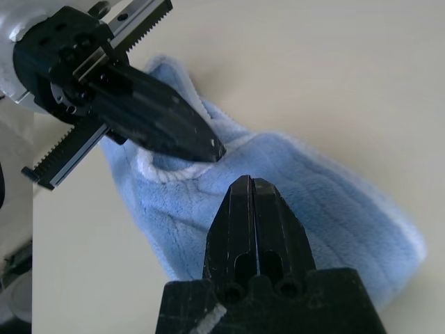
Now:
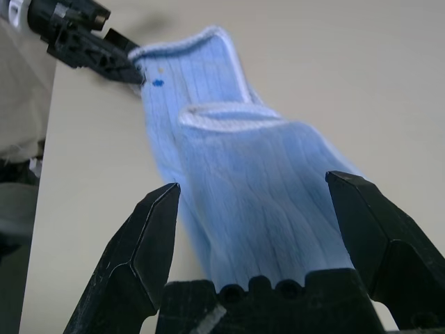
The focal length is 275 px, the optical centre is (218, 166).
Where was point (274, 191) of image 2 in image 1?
hidden
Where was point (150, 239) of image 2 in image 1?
on the gripper
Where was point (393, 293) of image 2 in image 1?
on the gripper
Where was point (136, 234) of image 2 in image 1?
on the gripper
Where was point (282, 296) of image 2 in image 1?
on the gripper
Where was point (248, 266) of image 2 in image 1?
hidden
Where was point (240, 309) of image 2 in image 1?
on the gripper
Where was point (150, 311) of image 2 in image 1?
on the gripper
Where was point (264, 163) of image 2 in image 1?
hidden
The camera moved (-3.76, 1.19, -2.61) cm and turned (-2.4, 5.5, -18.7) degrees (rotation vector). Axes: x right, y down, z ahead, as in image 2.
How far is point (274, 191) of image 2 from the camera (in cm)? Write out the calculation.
Match in image 1: hidden, so can't triangulate
Estimated depth ≈ 18.9 cm
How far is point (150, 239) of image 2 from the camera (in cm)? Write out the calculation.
Match in image 1: it moves with the camera, so can't triangulate
Estimated depth ≈ 9.0 cm
